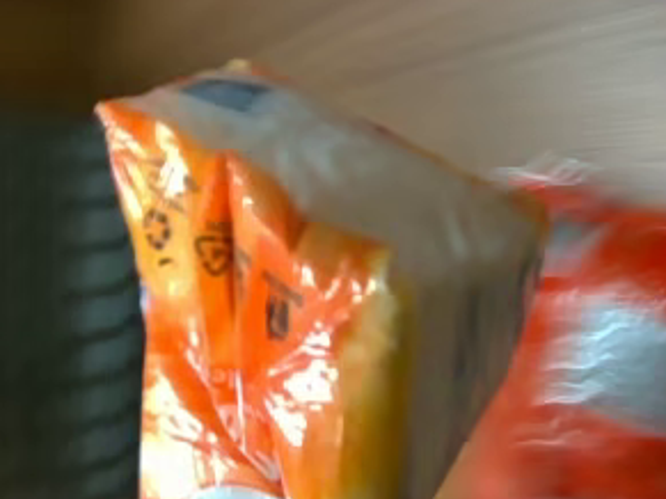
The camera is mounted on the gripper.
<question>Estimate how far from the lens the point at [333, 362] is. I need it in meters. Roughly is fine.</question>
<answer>0.07 m.</answer>
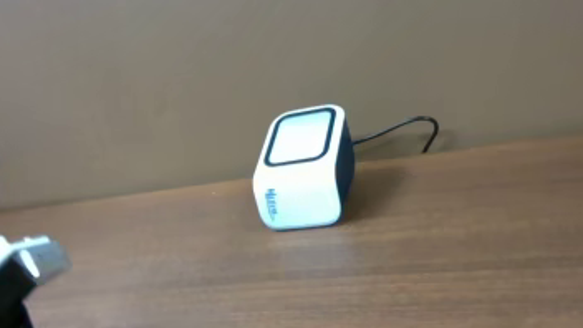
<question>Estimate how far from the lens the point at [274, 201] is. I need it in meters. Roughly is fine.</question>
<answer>0.54 m.</answer>
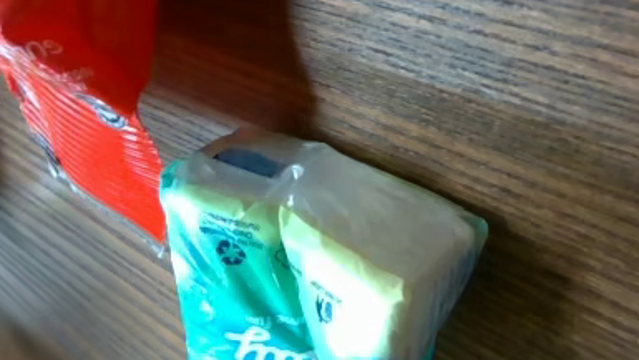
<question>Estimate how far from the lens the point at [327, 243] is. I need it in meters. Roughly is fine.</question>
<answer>0.07 m.</answer>
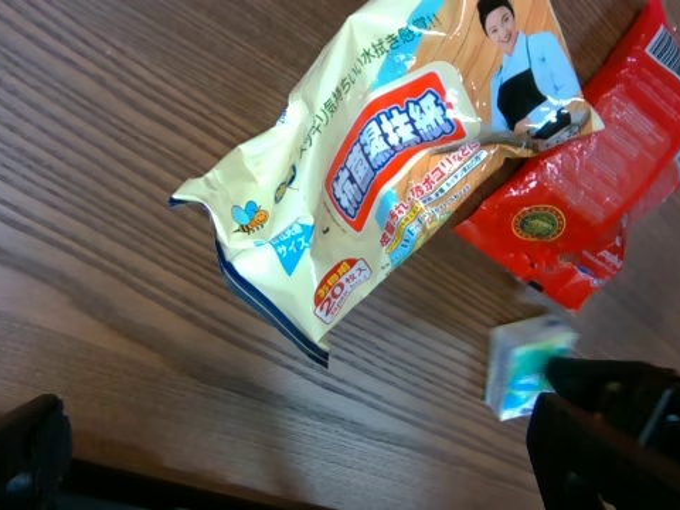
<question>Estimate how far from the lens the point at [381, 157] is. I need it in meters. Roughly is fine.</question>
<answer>0.24 m.</answer>
